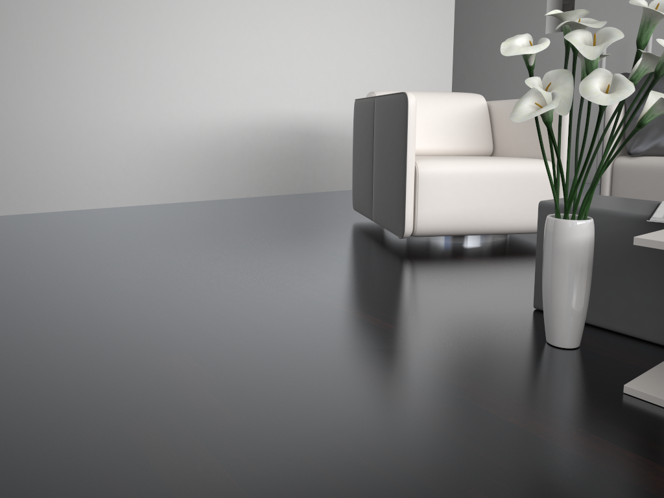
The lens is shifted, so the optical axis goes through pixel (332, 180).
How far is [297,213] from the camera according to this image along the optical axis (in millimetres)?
3330

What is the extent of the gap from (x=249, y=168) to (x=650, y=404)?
3189mm

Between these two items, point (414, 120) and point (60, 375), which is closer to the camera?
point (60, 375)

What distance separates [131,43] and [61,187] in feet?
3.11

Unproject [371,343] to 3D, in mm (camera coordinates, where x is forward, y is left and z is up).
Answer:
(1371, -94, -393)

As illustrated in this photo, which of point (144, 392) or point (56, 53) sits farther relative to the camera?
point (56, 53)

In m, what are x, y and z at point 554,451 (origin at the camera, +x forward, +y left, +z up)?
(0.93, -0.36, -0.44)

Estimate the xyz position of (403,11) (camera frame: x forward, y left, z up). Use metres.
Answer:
(4.73, -0.59, 1.40)

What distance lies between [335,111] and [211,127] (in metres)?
1.04

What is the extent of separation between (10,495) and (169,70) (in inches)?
121

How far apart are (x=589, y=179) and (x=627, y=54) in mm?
1224

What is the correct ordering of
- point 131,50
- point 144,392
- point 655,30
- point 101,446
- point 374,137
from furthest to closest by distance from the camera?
point 655,30 > point 131,50 > point 374,137 > point 144,392 > point 101,446

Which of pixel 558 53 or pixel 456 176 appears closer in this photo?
pixel 456 176

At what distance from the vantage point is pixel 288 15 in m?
4.08

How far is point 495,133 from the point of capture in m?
3.01

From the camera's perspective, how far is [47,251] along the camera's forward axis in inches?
89.7

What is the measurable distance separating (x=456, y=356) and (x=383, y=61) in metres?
3.62

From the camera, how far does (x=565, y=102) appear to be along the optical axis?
119 centimetres

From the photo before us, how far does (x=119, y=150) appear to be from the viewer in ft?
11.4

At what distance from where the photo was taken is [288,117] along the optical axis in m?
4.16

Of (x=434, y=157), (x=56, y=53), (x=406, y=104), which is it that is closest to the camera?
(x=406, y=104)

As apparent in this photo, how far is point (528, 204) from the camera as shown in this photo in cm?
246

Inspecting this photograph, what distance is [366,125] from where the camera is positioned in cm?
288
